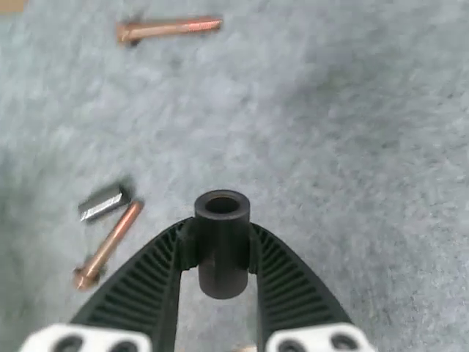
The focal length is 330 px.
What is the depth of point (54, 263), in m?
0.26
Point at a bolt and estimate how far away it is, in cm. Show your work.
Position in the image: (86, 275)
Edge pixels: (76, 287), (140, 212)
Size in pixels = sqrt((140 - 76)**2 + (287 - 212)**2) = 99 px
True size ~ 7.3 cm
Distance = focal length * true size / size in pixels = 330 * 7.3 / 99 = 24.3 cm
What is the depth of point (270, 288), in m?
0.10
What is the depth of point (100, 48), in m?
0.25
